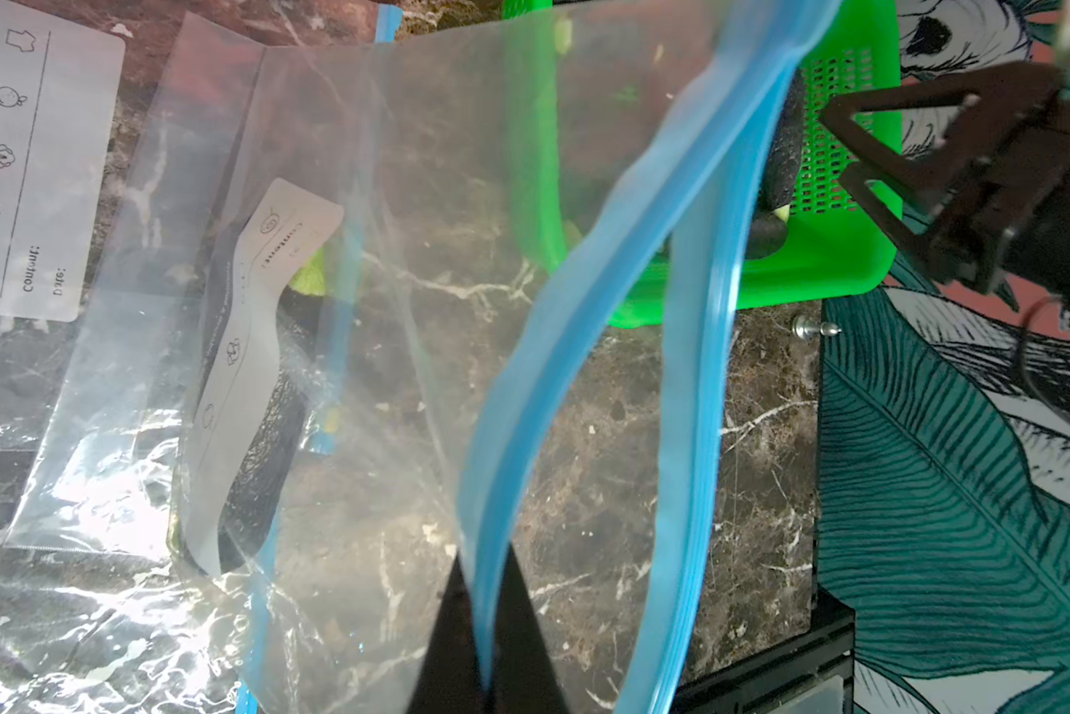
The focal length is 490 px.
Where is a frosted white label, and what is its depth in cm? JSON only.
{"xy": [49, 66], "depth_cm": 24.1}
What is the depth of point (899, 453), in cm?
54.2
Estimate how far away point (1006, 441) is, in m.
0.468
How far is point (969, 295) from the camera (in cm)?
50.0
